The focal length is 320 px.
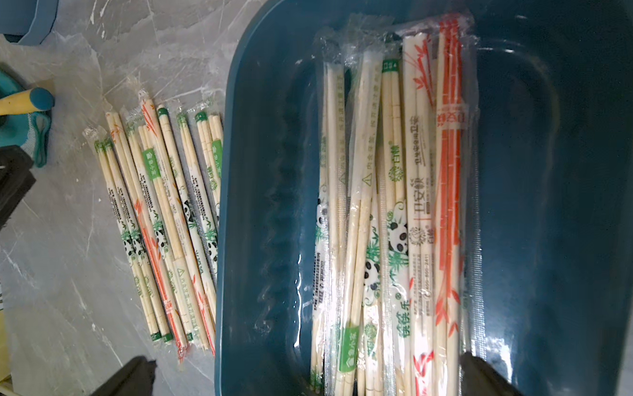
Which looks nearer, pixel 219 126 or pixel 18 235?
pixel 219 126

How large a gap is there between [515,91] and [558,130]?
0.026 m

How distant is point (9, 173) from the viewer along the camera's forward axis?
0.630 ft

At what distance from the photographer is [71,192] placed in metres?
0.362

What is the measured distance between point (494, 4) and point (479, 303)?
0.134m

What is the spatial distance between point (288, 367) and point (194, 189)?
14.8cm

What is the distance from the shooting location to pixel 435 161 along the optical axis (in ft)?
0.561

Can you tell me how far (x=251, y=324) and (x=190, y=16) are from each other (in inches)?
9.19

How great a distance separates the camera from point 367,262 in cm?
19.1

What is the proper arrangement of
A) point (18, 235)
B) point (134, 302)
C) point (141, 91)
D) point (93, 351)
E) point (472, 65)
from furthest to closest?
point (18, 235) → point (93, 351) → point (134, 302) → point (141, 91) → point (472, 65)

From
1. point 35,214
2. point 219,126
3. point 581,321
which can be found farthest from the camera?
point 35,214

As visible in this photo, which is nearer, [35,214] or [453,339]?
[453,339]

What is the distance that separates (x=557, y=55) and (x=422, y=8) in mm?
62

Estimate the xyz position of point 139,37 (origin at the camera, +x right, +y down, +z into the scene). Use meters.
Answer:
(-0.169, -0.142, 0.289)

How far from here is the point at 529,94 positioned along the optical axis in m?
0.163

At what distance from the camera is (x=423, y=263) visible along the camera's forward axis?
174 mm

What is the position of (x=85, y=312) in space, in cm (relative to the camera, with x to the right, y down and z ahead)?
(-27.7, 12.8, 36.6)

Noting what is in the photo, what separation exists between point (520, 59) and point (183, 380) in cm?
34.3

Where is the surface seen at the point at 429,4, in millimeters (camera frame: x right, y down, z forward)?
(50, -82, 147)

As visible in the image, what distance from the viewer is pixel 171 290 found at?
0.291 metres

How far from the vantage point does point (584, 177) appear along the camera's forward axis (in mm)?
137

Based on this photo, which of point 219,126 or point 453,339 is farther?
point 219,126

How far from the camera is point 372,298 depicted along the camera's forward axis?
19.1cm
